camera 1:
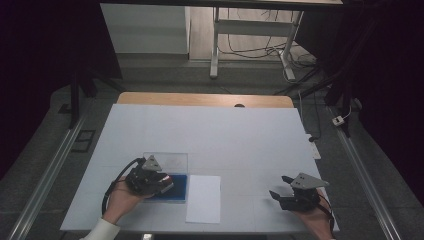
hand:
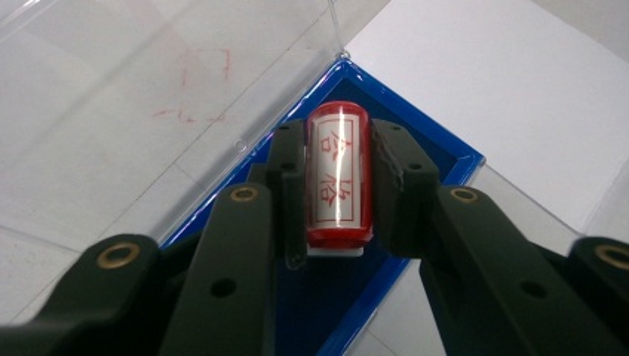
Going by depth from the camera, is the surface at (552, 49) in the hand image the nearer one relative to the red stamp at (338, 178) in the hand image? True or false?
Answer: False
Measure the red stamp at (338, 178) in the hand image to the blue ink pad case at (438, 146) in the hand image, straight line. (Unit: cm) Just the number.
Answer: 6.9
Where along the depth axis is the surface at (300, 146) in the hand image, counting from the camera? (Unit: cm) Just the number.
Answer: 9.8
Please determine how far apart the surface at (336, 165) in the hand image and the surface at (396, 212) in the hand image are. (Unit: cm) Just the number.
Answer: 2.7
